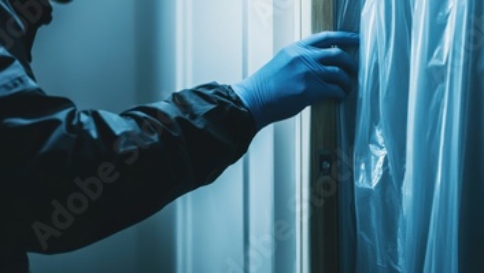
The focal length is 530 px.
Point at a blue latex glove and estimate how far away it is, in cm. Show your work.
Position in the image: (300, 77)
Edges: (247, 106), (358, 44)
Span in the image = √((358 − 247)² + (106 − 44)²) = 127 px
Real span ≈ 17.0 cm
Depth = focal length × real span ÷ span in the image = 530 × 17.0 ÷ 127 = 70.9 cm
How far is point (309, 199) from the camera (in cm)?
76.1
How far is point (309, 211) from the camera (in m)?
0.759
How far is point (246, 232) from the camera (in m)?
0.824
